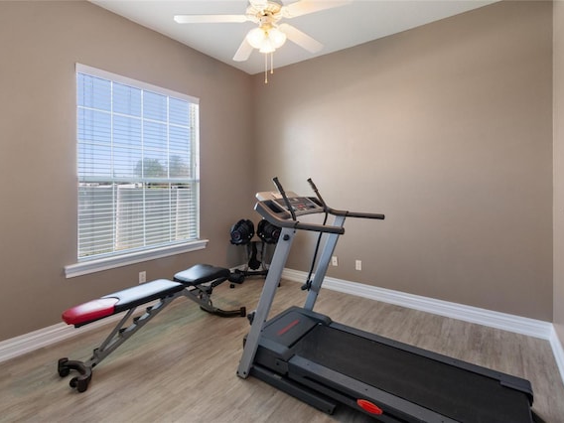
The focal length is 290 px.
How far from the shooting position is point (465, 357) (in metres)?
2.30

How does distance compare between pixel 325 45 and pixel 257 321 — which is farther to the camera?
pixel 325 45

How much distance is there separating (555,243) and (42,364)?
13.9 feet

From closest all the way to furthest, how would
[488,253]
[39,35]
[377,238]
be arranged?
[39,35] < [488,253] < [377,238]

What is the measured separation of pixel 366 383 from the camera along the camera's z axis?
1.71 meters

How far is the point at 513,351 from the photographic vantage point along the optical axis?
2.40m

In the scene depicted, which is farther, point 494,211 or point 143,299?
point 494,211

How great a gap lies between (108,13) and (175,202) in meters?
1.99

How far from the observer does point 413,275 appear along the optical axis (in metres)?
3.26

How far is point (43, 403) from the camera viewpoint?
181cm

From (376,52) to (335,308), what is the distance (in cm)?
299

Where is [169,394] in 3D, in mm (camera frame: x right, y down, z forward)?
(-734, 1193, 1897)

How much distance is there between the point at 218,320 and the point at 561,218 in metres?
3.05

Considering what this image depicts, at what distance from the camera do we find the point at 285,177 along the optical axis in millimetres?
4274

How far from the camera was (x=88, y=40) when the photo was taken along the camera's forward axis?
268cm

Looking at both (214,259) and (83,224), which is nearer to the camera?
(83,224)

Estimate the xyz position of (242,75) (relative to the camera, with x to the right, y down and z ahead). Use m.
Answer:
(-0.59, -2.03, 4.38)

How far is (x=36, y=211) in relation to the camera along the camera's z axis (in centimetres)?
242

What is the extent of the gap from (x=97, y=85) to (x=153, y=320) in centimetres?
235

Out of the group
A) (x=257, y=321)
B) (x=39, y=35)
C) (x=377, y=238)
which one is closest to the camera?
(x=257, y=321)

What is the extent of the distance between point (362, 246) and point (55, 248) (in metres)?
3.16

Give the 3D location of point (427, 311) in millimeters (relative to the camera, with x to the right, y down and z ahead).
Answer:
(1568, 1077, 3142)

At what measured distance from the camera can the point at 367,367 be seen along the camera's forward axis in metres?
1.87
